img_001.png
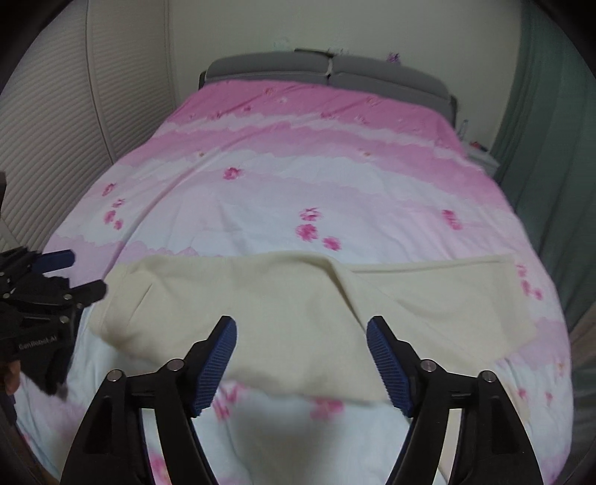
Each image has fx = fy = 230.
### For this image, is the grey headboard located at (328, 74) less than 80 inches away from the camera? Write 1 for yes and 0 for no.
1

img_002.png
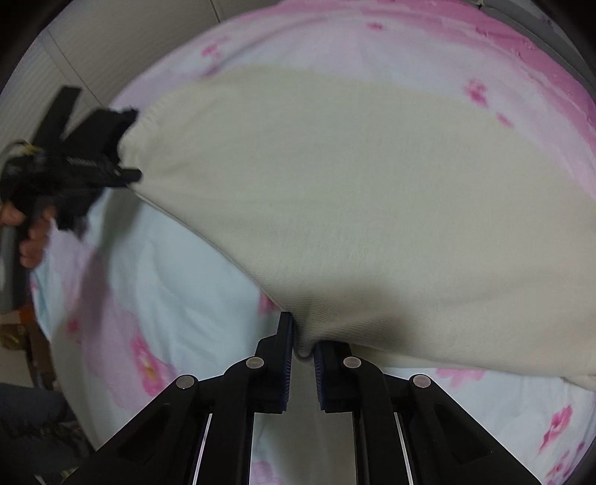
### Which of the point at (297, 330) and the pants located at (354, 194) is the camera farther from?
The pants located at (354, 194)

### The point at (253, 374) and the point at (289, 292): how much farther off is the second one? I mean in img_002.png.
2.9 inches

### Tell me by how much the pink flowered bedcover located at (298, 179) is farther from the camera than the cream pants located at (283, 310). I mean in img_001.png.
8.7 inches

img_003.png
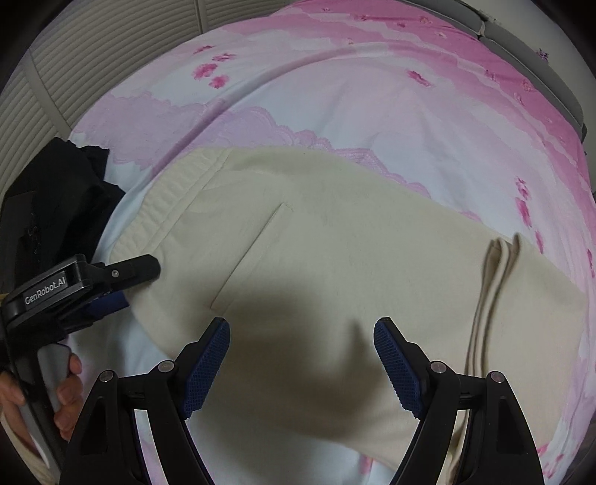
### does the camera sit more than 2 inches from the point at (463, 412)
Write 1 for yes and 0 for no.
1

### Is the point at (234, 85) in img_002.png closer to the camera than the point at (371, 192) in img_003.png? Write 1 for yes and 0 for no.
0

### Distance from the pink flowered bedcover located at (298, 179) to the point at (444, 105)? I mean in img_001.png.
56.8 inches

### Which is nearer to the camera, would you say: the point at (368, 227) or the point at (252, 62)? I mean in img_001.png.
The point at (368, 227)

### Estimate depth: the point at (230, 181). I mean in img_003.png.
7.1 inches

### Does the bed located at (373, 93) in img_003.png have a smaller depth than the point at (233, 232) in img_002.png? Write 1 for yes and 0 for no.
0

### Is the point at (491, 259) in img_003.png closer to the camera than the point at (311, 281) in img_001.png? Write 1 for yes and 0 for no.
1

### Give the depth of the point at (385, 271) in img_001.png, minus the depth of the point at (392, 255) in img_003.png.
8.6 inches

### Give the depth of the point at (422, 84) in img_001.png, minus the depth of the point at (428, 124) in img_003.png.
34.0 inches

